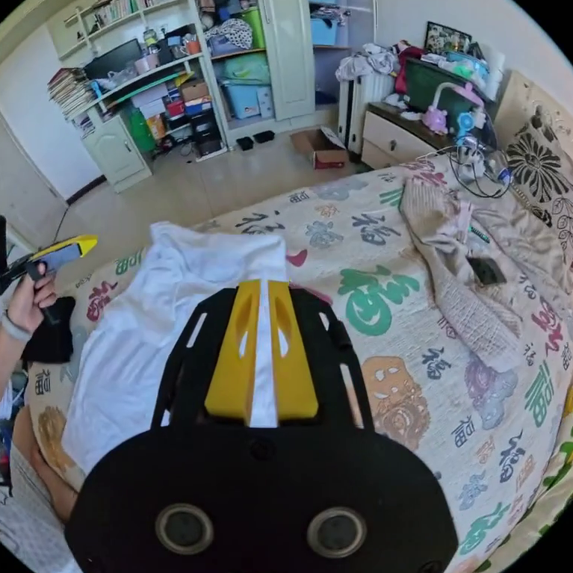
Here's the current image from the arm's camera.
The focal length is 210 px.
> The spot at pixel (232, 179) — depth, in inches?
52.2 in
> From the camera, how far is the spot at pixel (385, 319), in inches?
14.3 in
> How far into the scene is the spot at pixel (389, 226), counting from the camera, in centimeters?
48.0 cm
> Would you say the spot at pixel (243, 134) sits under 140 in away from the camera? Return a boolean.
true
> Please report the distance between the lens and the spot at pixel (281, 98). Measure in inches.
52.9 in
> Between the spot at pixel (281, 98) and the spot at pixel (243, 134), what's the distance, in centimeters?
45.7 cm
